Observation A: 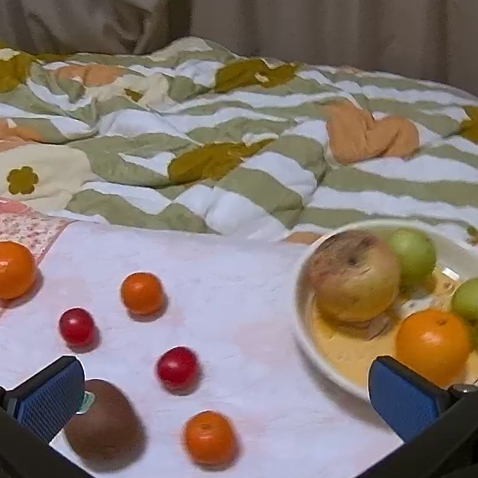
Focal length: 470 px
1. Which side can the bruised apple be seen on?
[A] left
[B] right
[B]
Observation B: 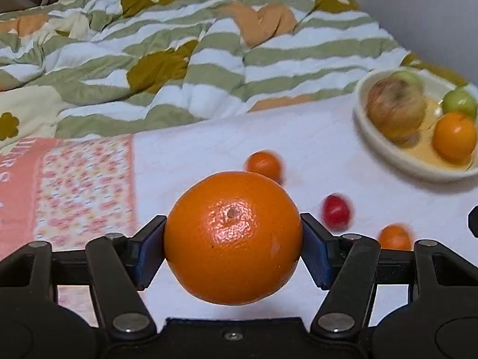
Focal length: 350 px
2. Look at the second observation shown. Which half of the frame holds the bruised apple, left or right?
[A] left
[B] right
[B]
